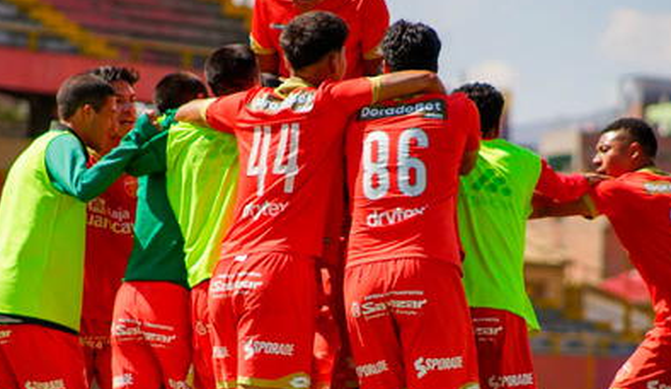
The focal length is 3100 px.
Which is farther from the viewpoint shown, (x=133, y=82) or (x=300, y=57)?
(x=133, y=82)

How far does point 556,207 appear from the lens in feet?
55.5

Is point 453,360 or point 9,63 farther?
point 9,63

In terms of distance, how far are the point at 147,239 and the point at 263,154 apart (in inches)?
54.6

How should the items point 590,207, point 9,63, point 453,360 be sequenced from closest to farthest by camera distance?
point 453,360 → point 590,207 → point 9,63

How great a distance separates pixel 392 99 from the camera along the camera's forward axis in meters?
14.8

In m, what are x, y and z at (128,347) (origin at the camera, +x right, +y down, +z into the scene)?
(-1.03, 0.76, 15.50)

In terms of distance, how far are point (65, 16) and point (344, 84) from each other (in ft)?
198

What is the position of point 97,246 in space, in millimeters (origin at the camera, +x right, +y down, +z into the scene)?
(-1323, 289, 17256)

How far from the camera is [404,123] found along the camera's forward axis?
48.0 feet

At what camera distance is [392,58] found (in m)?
15.2

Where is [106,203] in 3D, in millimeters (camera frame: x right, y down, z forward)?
(-1282, 52, 17351)

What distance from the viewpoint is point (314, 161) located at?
1466 cm

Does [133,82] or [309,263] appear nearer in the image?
[309,263]

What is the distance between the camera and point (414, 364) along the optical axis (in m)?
14.2

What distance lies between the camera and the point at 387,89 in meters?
14.6

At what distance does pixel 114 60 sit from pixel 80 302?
180 ft

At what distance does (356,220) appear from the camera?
1453 cm

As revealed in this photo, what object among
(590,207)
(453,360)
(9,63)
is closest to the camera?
(453,360)

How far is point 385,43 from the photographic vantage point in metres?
15.4

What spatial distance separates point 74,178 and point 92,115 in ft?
3.79

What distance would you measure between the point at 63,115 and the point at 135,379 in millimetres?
1812

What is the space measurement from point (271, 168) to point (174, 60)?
196 ft
